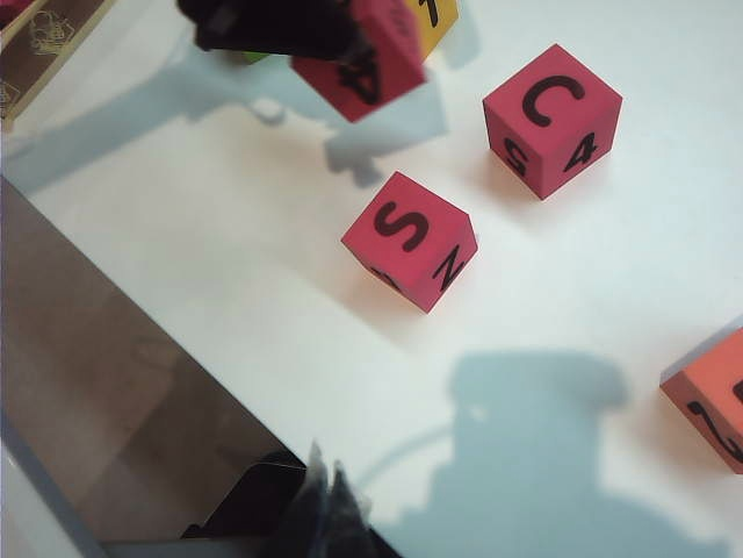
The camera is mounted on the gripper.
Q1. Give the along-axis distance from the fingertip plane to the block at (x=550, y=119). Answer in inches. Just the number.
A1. 8.6

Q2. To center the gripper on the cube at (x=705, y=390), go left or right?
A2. right

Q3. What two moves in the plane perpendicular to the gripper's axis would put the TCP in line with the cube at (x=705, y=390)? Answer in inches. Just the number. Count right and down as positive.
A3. (5.6, 2.8)

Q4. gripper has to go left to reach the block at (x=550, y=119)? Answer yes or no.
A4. No

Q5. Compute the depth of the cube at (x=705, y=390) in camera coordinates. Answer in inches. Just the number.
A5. 8.6

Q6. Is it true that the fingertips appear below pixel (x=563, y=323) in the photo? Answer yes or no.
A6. Yes

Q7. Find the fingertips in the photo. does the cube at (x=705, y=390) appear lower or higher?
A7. Higher

